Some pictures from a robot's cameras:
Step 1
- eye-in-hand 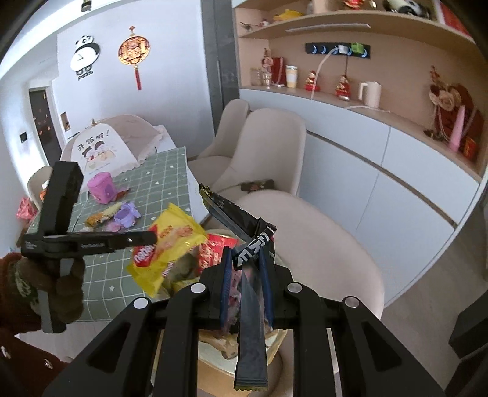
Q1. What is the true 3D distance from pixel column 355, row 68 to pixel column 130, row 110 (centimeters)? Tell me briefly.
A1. Estimated: 221.1 cm.

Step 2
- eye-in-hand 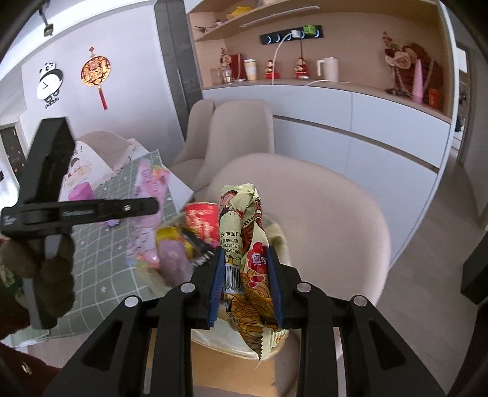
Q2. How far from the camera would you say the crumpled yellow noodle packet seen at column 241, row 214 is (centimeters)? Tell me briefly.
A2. It's 14.9 cm away.

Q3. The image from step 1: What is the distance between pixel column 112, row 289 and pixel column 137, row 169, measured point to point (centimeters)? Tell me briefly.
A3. Straight line: 54.5 cm.

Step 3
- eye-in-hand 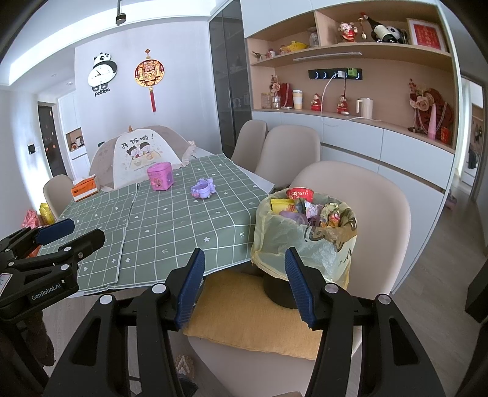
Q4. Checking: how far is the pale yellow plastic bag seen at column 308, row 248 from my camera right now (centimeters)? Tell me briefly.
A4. 33.4 cm or so.

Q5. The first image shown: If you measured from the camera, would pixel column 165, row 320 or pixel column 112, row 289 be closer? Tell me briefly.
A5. Pixel column 165, row 320 is closest.

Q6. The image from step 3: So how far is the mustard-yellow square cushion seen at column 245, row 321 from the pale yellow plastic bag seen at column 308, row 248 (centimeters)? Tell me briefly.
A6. ~28.0 cm

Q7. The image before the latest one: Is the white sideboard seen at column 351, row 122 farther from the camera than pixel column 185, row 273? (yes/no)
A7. Yes

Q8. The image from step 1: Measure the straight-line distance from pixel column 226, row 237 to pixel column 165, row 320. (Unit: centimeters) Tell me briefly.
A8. It comes to 24.2 cm.

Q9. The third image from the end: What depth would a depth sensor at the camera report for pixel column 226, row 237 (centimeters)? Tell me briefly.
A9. Looks like 30.4 cm.

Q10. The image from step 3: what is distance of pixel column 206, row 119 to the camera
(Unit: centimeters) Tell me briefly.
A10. I'd estimate 231.2 cm.

